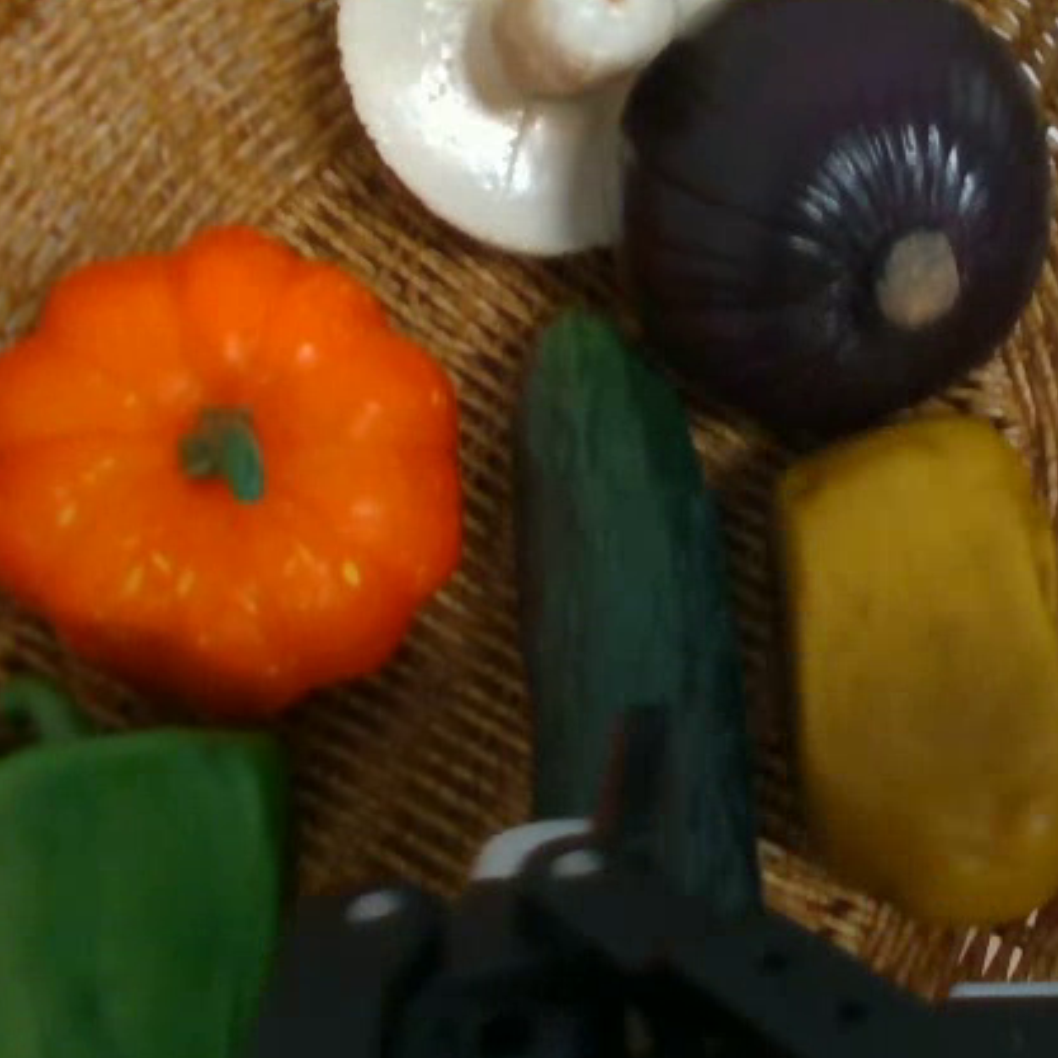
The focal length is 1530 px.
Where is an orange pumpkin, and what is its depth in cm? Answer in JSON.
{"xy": [216, 468], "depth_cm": 25.1}
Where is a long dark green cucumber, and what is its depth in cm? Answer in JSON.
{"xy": [620, 544], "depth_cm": 27.1}
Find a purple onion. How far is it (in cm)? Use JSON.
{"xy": [835, 191], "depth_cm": 25.8}
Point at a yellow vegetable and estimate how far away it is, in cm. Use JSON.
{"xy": [924, 673], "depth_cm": 26.9}
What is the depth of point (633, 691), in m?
0.260
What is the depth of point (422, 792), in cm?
30.1
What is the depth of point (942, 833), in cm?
26.6
